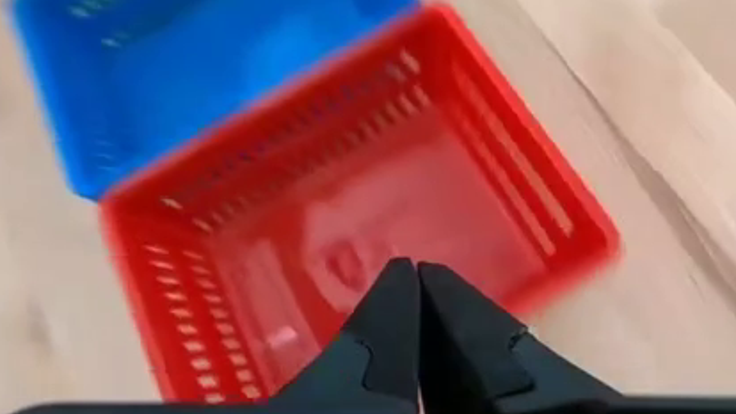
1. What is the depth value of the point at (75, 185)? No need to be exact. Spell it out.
Twenty-two centimetres.
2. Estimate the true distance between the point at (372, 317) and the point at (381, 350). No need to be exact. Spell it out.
One centimetre.
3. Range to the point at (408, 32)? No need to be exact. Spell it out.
Twenty-one centimetres.
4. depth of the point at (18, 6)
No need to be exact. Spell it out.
Twenty-four centimetres.
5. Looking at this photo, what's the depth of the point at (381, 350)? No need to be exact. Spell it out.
Seven centimetres.
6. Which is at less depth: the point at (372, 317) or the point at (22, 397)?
The point at (372, 317).
